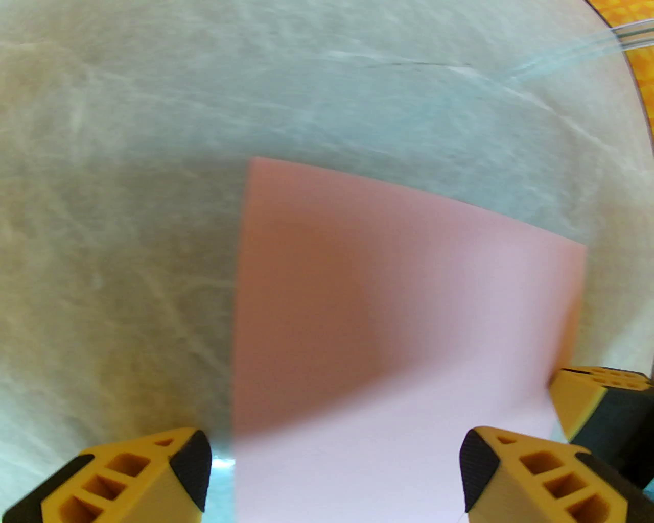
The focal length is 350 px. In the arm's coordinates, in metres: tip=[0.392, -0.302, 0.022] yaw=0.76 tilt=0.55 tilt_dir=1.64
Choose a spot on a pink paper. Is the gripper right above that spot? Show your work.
Pink paper: at (400, 318)
Spot straight below the gripper: (293, 415)
Gap right in the image ≈ 0.038 m
Gap up in the image ≈ 0.030 m
Image right, in the arm's axes = (cos(yaw), sin(yaw)) = (cos(0.76), sin(0.76)) = (0.725, 0.689)
Image up, in the arm's axes = (-sin(yaw), cos(yaw)) = (-0.689, 0.725)
Move = gap right * image right + gap up * image up = 0.038 * (0.725, 0.689) + 0.030 * (-0.689, 0.725) = (0.007, 0.048) m
New position = tip + move = (0.392, -0.302) + (0.007, 0.048) = (0.399, -0.254) m
Distance to move = sqrt(0.007^2 + 0.048^2) = 0.049 m
Lined up (within 0.02 m)? 0.049 >= 0.02, so no
